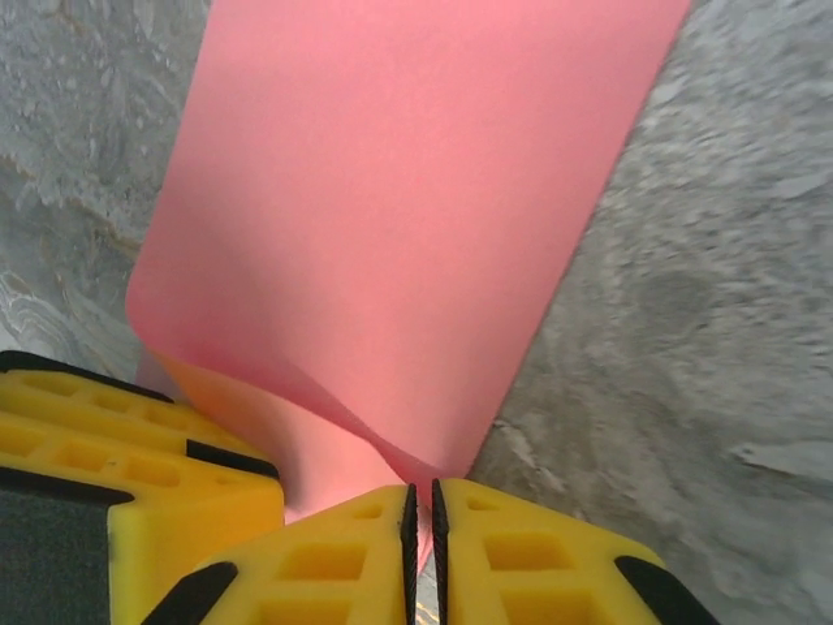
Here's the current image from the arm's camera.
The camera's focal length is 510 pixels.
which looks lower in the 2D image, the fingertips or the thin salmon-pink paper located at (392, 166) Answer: the fingertips
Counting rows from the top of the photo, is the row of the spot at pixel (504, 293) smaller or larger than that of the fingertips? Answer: smaller
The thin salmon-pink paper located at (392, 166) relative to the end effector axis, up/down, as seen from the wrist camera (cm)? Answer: 5.6 cm up
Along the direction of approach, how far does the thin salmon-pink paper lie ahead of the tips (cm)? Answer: 3.2 cm
